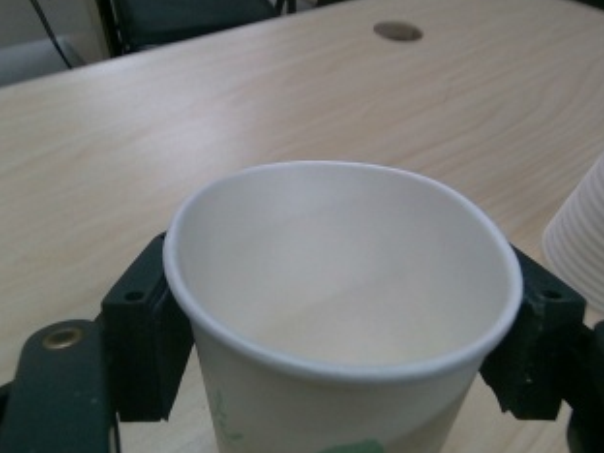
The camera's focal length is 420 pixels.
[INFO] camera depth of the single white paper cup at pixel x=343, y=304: 0.105m
